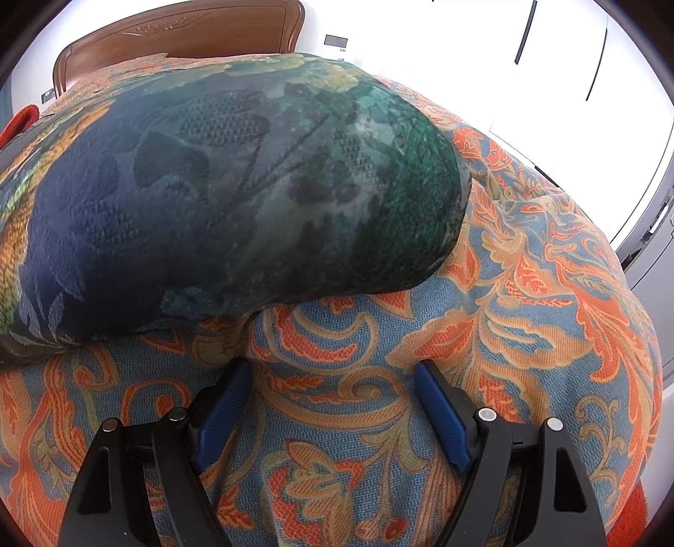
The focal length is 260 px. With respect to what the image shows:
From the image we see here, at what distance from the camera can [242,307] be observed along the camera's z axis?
0.163 meters

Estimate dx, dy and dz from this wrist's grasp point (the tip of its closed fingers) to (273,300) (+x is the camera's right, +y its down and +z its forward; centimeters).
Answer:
(-4.0, -2.9, 4.3)

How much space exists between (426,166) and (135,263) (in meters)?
0.201

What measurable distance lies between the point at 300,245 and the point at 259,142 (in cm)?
6.5

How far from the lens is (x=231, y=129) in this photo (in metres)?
0.113

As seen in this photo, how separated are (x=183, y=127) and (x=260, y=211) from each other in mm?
67

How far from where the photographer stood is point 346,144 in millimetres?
142

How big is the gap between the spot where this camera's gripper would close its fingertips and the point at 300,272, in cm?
6.1

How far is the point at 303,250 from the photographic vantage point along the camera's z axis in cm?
15.3

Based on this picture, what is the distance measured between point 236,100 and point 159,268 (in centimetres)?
10.4

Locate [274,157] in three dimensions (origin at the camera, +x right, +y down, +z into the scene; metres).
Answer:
(-0.031, -0.071, 0.125)

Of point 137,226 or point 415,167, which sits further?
point 415,167

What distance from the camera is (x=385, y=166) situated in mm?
155

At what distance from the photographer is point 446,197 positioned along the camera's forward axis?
0.612ft

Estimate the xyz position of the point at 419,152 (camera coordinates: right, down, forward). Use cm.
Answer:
(6.5, -10.1, 16.5)

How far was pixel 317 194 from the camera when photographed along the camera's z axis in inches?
5.57

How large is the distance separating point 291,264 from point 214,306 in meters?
0.055

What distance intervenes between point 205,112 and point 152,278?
9.5cm

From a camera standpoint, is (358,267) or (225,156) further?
(358,267)

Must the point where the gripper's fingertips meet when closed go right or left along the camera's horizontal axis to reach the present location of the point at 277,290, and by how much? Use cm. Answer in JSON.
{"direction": "left", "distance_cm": 3.5}

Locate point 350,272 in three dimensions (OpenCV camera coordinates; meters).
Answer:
(0.014, -0.011, 0.181)

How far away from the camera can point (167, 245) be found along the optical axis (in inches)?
4.36

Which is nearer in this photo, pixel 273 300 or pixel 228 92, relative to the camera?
pixel 228 92

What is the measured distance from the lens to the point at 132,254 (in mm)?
103

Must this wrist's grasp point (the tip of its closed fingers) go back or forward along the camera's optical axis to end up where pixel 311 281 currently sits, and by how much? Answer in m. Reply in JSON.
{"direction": "forward", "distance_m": 0.042}
